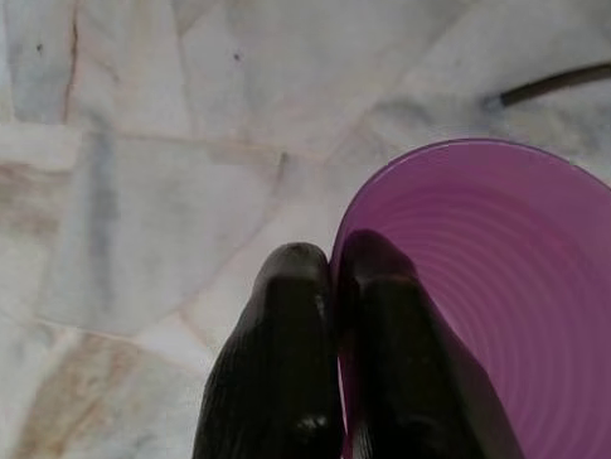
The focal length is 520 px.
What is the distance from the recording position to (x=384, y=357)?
62 mm

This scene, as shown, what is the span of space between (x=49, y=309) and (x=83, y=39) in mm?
478

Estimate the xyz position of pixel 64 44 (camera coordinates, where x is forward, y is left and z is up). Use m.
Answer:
(0.906, 0.435, 0.333)

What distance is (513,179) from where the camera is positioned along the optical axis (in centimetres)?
12.0

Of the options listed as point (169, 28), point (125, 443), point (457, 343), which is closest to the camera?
point (457, 343)

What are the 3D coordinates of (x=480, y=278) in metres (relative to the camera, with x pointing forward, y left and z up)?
(0.135, -0.046, -0.013)

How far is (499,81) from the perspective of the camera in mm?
789

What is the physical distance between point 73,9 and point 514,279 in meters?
1.010

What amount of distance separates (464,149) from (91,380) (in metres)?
0.785

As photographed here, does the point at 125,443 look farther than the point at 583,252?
Yes

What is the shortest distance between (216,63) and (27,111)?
35.4 cm

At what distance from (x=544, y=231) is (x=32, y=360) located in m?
0.854

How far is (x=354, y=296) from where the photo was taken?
74mm

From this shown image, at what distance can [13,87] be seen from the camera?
2.977 ft

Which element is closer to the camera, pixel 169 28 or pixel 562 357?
pixel 562 357

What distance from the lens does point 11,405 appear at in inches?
30.88

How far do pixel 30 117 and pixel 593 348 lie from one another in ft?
3.193

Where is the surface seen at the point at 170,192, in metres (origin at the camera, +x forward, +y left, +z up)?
(0.814, 0.216, 0.059)

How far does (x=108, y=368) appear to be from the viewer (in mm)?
767

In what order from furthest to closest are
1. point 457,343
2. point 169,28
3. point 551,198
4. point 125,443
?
1. point 169,28
2. point 125,443
3. point 551,198
4. point 457,343

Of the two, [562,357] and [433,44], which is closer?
[562,357]

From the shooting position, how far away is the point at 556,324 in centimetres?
12.6

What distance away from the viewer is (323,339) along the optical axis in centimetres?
6.4
